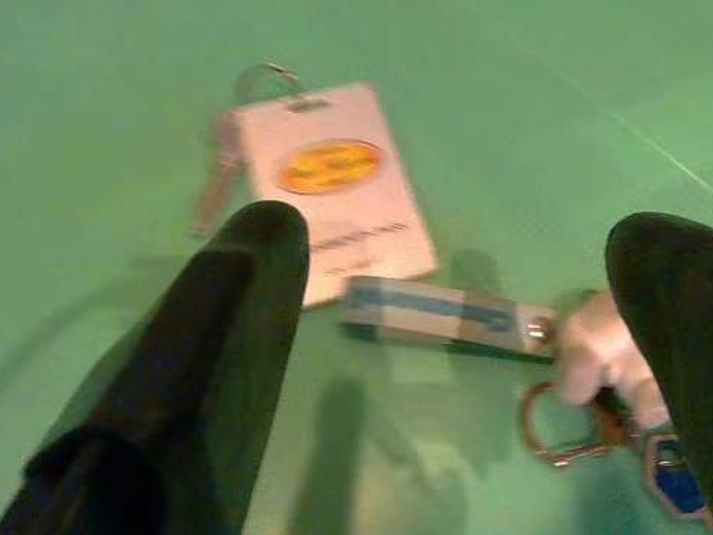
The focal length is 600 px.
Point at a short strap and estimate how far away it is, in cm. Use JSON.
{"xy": [432, 313], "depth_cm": 17.1}
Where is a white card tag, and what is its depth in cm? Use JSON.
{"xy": [334, 175], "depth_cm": 20.4}
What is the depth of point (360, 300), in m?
0.170
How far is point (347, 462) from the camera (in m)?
0.159
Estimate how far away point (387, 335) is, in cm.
17.4
